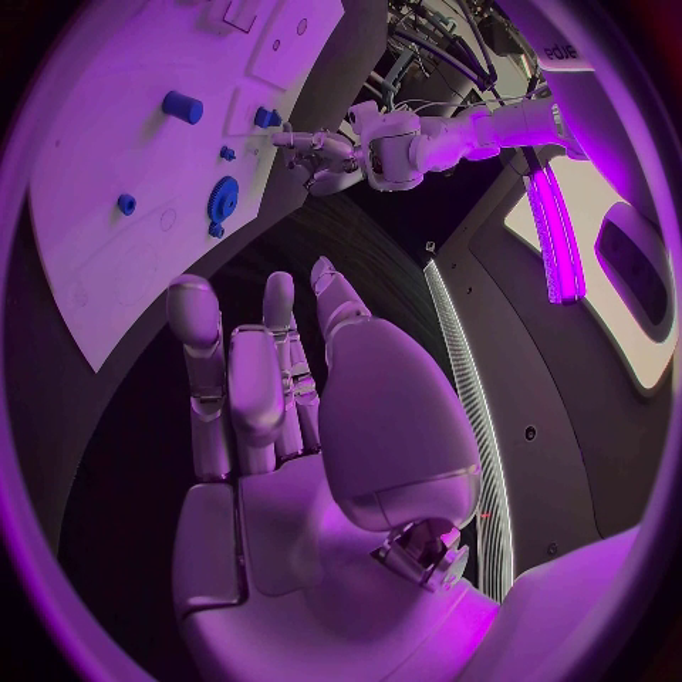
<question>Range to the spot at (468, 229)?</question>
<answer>The depth is 2.30 m.</answer>
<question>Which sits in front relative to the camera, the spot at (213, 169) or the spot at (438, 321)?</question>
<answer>The spot at (213, 169) is closer.</answer>
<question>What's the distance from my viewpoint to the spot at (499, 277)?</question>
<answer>Somewhere near 1.60 m.</answer>
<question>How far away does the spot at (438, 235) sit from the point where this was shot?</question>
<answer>Looks like 2.61 m.</answer>
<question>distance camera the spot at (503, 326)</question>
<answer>It's 1.40 m away.</answer>
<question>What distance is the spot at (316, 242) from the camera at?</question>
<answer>The spot at (316, 242) sits about 1.30 m away.</answer>
